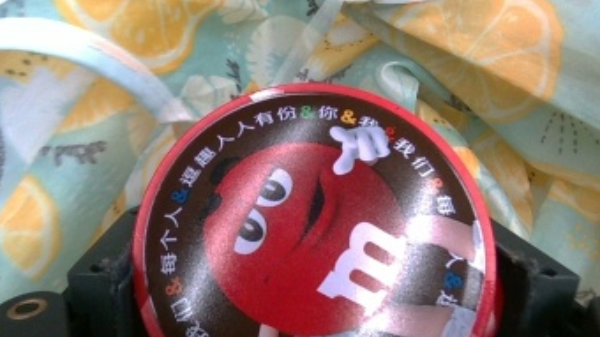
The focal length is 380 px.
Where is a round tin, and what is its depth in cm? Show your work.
Pixel: (315, 253)
Edges: (133, 247), (493, 247)
Apparent span = 493 - 133 = 360 px
Physical span ~ 6.6 cm
Depth = focal length * physical span / apparent span = 380 * 6.6 / 360 = 7.0 cm
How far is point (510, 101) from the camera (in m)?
0.12
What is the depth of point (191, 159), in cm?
7.6
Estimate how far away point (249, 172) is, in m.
0.07
